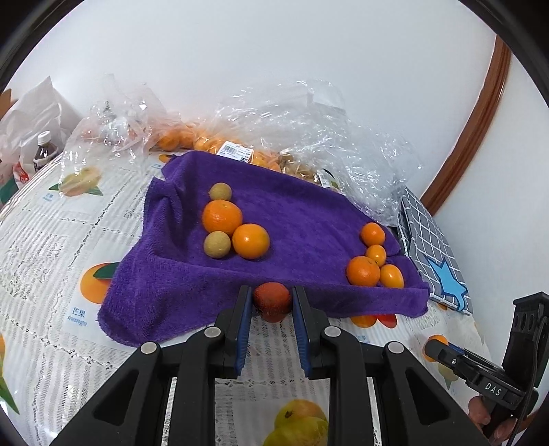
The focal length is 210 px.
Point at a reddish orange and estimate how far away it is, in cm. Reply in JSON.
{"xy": [372, 234], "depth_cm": 30.1}
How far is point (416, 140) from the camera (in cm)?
45.6
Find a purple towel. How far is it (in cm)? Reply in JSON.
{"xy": [166, 290], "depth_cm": 11.6}
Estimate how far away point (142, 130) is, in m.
0.242
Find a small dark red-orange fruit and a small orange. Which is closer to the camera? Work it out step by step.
Small dark red-orange fruit: pixel (271, 296), depth ≈ 11.4 cm
Small orange: pixel (363, 271), depth ≈ 21.6 cm
Comparison: 11.4 < 21.6
Closer to the camera: small dark red-orange fruit
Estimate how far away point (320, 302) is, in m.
0.167
